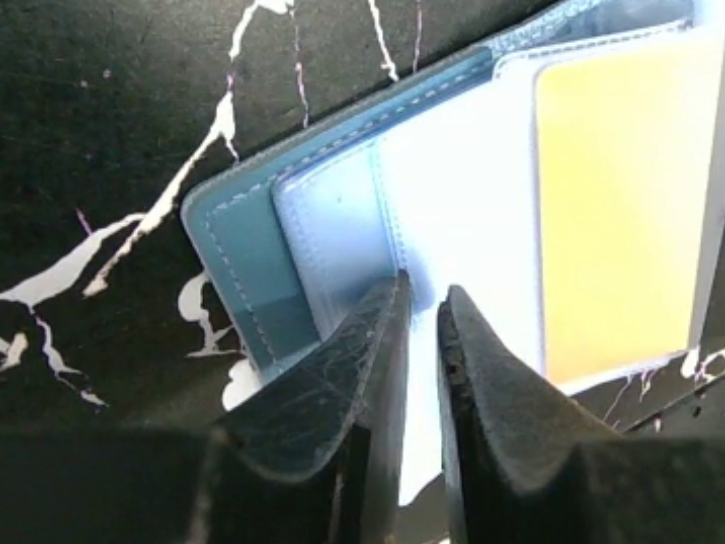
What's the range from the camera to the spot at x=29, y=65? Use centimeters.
9.8
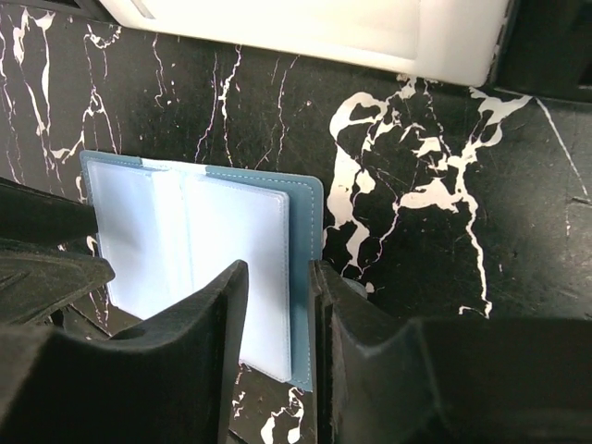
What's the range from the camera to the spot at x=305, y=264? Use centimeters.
15.2
